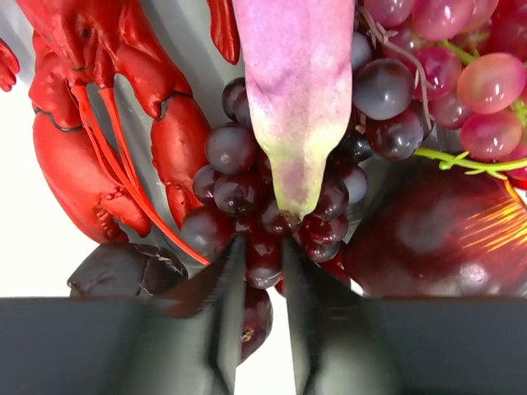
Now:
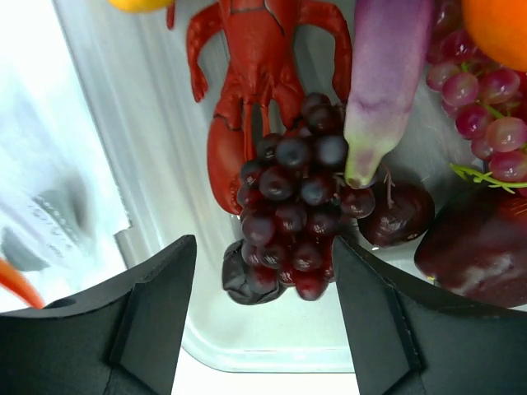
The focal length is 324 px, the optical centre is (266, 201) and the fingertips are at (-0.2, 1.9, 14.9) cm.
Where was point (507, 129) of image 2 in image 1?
[492, 76]
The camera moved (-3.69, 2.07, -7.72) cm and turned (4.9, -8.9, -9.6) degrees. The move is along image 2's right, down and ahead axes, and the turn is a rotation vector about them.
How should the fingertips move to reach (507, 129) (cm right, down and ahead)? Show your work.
Same point in image 1: (492, 76)
Lens distortion: small
Corrected for the turn = (492, 76) rotated by (-4.9, 8.9, 9.6) degrees = (587, 140)
Shift in x = 587 - 507 = 80 px
Pixels from centre = 587 - 266 = 321 px
Depth = (focal length * move right - pixels from centre * move ahead) / shift = (324 * (-3.69) - 321 * (-7.72)) / 80 = (-1195.56 - (-2478.12)) / 80 = 1282.56 / 80 = 16.0 cm
Right of the camera: about 12.1 cm
Down from the camera: about -3.6 cm
Offset = (right, down, depth) - fingertips = (12.1, -3.6, 16.0) - (-0.2, 1.9, 14.9) = (12.3, -5.5, 1.1) cm
Between the fingers? no
